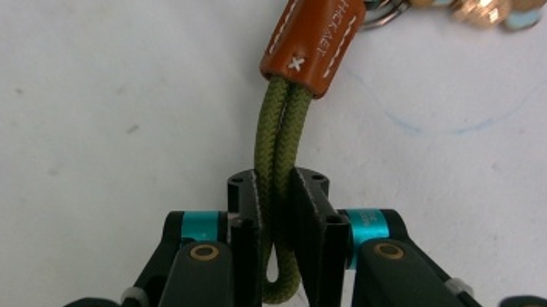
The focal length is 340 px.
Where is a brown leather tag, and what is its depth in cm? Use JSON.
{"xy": [318, 24], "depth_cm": 8.7}
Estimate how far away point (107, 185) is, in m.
0.12
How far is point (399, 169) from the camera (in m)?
0.12
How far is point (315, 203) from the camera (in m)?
0.07
